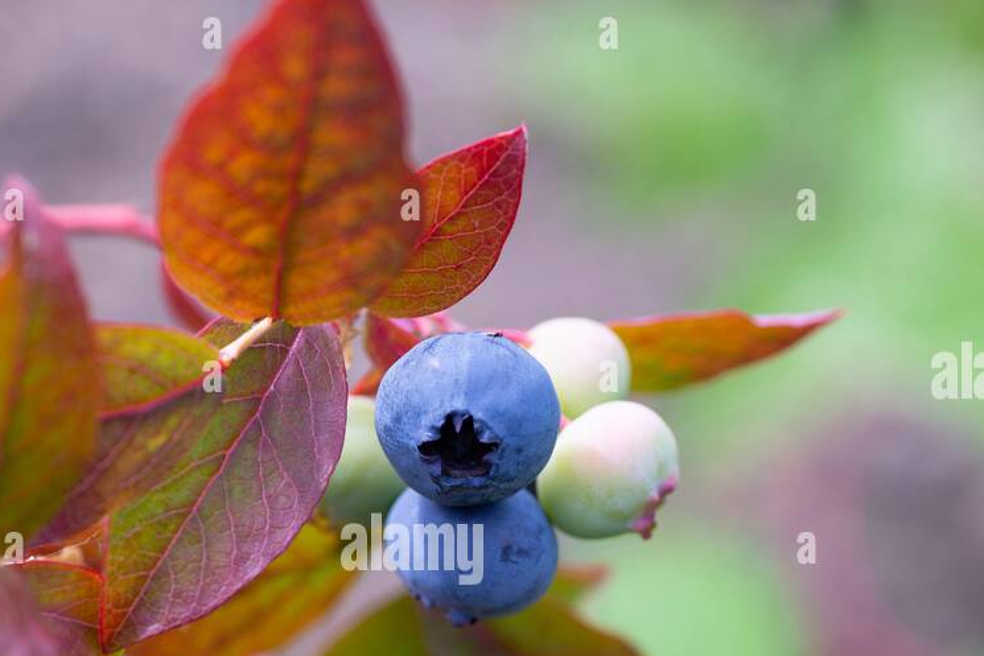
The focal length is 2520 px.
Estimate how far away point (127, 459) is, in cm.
19.2
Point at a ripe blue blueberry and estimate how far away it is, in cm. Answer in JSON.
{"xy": [466, 417], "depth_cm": 20.0}
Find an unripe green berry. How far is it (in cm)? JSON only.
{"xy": [610, 473], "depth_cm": 21.4}
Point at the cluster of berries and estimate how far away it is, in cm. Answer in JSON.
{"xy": [503, 461], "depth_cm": 20.4}
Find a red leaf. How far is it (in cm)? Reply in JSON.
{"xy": [295, 156], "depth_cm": 18.0}
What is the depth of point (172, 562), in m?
0.194
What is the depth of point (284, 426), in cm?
19.5
